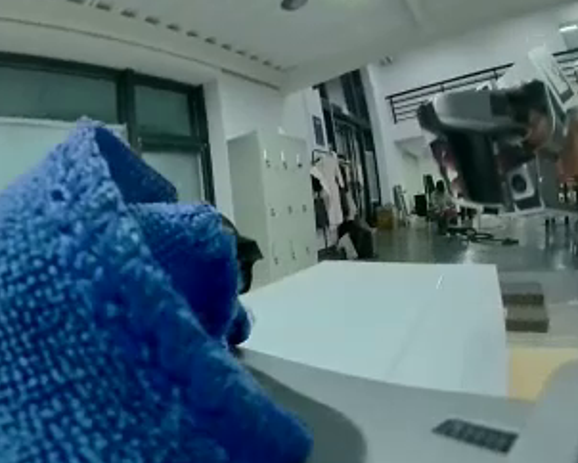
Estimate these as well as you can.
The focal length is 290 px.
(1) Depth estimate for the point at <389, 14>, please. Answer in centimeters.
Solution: About 275.9 centimeters
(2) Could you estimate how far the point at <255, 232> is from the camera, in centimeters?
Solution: About 291.0 centimeters
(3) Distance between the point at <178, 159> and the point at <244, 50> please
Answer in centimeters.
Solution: About 153.4 centimeters
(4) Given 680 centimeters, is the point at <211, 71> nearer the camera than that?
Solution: Yes
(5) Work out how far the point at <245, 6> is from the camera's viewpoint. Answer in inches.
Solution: About 87.5 inches
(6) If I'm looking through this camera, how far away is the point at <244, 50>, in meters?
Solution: About 3.033 meters
